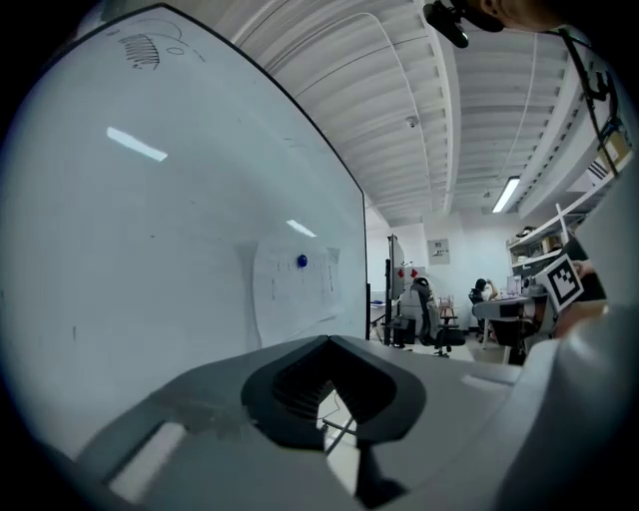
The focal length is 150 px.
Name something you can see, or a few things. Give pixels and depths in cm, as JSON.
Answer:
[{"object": "sheet", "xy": [294, 291], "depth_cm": 31.1}, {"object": "magnet", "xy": [302, 261], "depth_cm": 33.5}]

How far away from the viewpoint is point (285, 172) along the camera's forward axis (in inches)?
12.13

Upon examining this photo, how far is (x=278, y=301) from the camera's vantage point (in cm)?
27.1

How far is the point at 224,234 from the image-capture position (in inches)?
7.68

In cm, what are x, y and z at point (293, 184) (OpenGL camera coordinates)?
(-6.7, 17.3, -33.0)

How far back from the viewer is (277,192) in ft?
0.94

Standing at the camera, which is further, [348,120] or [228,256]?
[348,120]

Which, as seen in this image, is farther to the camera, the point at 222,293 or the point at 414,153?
the point at 414,153

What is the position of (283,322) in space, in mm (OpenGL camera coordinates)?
(-75, -127, -275)

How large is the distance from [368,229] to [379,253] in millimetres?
645

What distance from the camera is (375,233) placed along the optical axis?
11.122ft

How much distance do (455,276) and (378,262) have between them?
1664 mm

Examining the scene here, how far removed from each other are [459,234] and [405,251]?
1.25m

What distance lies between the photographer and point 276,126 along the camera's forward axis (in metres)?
0.28

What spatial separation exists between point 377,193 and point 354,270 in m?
2.32

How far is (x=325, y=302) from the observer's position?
1.356ft

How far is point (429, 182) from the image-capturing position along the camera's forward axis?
1967 mm

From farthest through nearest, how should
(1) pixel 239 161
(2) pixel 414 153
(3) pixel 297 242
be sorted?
(2) pixel 414 153 > (3) pixel 297 242 > (1) pixel 239 161
